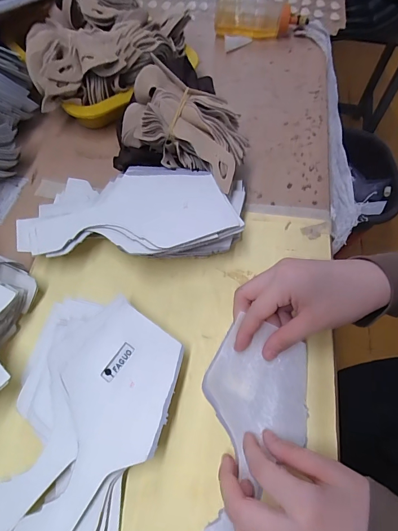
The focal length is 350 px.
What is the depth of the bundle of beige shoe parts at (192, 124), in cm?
38.3
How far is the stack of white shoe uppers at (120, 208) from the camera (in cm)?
36.6
